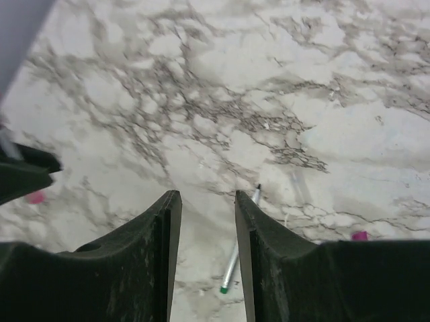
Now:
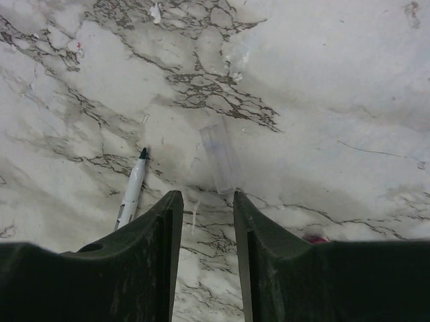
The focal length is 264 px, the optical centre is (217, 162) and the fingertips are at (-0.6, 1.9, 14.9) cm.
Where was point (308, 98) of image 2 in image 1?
[340, 156]
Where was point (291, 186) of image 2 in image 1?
[339, 201]
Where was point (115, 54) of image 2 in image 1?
[247, 142]
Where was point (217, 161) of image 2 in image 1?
[297, 189]
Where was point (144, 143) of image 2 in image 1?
[258, 182]
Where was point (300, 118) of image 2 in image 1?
[337, 165]
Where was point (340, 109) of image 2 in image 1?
[357, 160]
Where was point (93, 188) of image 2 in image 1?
[227, 209]
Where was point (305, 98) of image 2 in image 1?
[338, 156]
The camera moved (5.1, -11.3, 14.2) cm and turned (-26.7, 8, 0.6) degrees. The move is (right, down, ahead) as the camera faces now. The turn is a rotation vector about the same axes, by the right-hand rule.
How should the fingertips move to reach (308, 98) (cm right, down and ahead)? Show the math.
In image 1: (340, 156)
Lens distortion: small
Corrected for the turn = (340, 156) rotated by (26.7, -8, -0.6) degrees = (309, 25)
Shift in y = 25 - 98 = -73 px
Pixels from centre = 25 - 162 = -137 px
Depth = (focal length · move down - pixels from centre · move ahead) / shift = (264 · (-11.3) - (-137) · 14.2) / (-73) = (-2983.2 - (-1945.4)) / (-73) = -1037.8 / (-73) = 14.2 cm
Right of the camera = (x - centre x) · depth / focal length = (308 - 217) · 14.2 / 264 = 4.9 cm
Down from the camera = (y - centre y) · depth / focal length = (98 - 162) · 14.2 / 264 = -3.4 cm
Offset = (right, down, depth) - fingertips = (4.9, -3.4, 14.2) - (-0.6, 1.9, 14.9) = (5.5, -5.3, -0.7) cm
Between the fingers? no
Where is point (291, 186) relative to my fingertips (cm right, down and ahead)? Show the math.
In image 1: (339, 201)
Lens distortion: small
Corrected for the turn = (339, 201) rotated by (26.7, -8, -0.6) degrees = (300, 75)
Shift in y = 75 - 186 = -111 px
Pixels from centre = 75 - 162 = -87 px
Depth = (focal length · move down - pixels from centre · move ahead) / shift = (264 · (-11.3) - (-87) · 14.2) / (-111) = (-2983.2 - (-1235.4)) / (-111) = -1747.8 / (-111) = 15.7 cm
Right of the camera = (x - centre x) · depth / focal length = (291 - 217) · 15.7 / 264 = 4.4 cm
Down from the camera = (y - centre y) · depth / focal length = (186 - 162) · 15.7 / 264 = 1.4 cm
Offset = (right, down, depth) - fingertips = (4.4, 1.4, 15.7) - (-0.6, 1.9, 14.9) = (5.0, -0.5, 0.8) cm
Between the fingers? no
